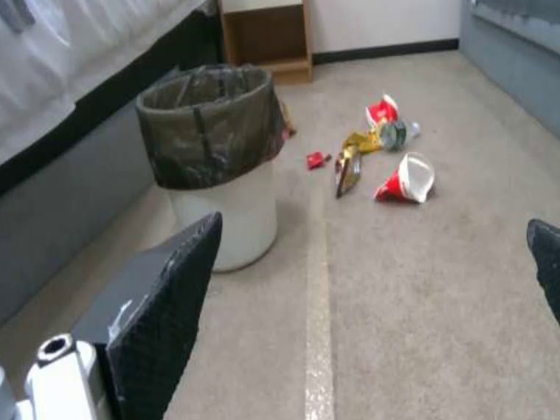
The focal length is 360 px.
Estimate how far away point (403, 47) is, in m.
1.97
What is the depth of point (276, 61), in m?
1.80
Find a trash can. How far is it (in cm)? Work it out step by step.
Position in the image: (210, 119)
Edge pixels: (158, 185), (279, 149)
Span in pixels = sqrt((279 - 158)**2 + (185 - 149)**2) = 126 px
Real span ~ 22.4 cm
Depth = focal length * real span / span in pixels = 360 * 22.4 / 126 = 64.0 cm
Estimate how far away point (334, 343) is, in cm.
56.3
